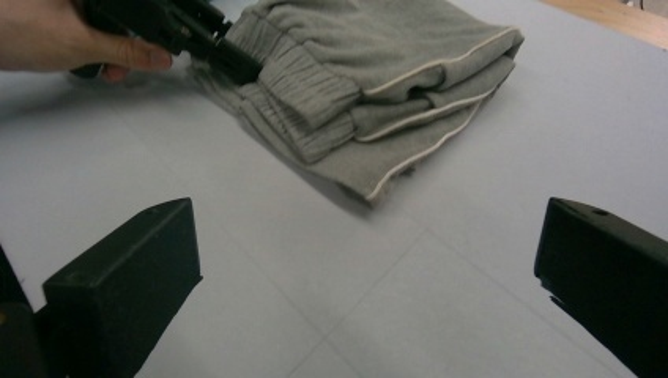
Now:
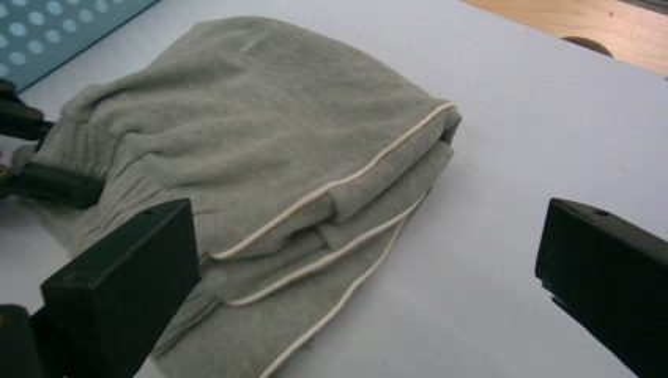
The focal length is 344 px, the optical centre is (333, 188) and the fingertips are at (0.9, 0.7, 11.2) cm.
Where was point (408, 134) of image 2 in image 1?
[492, 39]
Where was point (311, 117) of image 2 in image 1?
[413, 39]
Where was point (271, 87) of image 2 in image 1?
[380, 23]
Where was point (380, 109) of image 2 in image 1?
[466, 32]
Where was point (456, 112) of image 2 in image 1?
[520, 34]
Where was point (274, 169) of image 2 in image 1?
[394, 60]
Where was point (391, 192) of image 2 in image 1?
[476, 78]
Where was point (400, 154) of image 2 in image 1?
[486, 50]
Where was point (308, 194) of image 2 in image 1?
[428, 63]
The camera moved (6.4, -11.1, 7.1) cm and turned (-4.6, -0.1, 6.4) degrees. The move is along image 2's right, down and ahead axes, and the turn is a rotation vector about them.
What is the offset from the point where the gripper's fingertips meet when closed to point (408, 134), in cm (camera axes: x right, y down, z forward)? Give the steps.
Same point in image 1: (492, 39)
Lens distortion: small
With the camera's turn undone = (492, 39) rotated by (4.6, 0.1, -6.4) degrees = (479, -13)
Parallax in y = -13 - 134 = -147 px
Pixels from centre = -13 - 188 = -201 px
Depth = (focal length · move down - pixels from centre · move ahead) / parallax = (344 · (-11.1) - (-201) · 7.1) / (-147) = (-3818.4 - (-1427.1)) / (-147) = -2391.3 / (-147) = 16.3 cm
Right of the camera = (x - centre x) · depth / focal length = (408 - 333) · 16.3 / 344 = 3.6 cm
Down from the camera = (y - centre y) · depth / focal length = (134 - 188) · 16.3 / 344 = -2.6 cm
Offset = (right, down, depth) - fingertips = (3.6, -2.6, 16.3) - (0.9, 0.7, 11.2) = (2.7, -3.3, 5.1) cm
Between the fingers? no
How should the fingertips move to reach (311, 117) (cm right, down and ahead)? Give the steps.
Same point in image 1: (413, 39)
Lens distortion: small
With the camera's turn undone = (413, 39) rotated by (4.6, 0.1, -6.4) degrees = (397, -4)
Parallax in y = -4 - 117 = -121 px
Pixels from centre = -4 - 188 = -192 px
Depth = (focal length · move down - pixels from centre · move ahead) / parallax = (344 · (-11.1) - (-192) · 7.1) / (-121) = (-3818.4 - (-1363.2)) / (-121) = -2455.2 / (-121) = 20.3 cm
Right of the camera = (x - centre x) · depth / focal length = (311 - 333) · 20.3 / 344 = -1.3 cm
Down from the camera = (y - centre y) · depth / focal length = (117 - 188) · 20.3 / 344 = -4.2 cm
Offset = (right, down, depth) - fingertips = (-1.3, -4.2, 20.3) - (0.9, 0.7, 11.2) = (-2.2, -4.9, 9.1) cm
Between the fingers? no
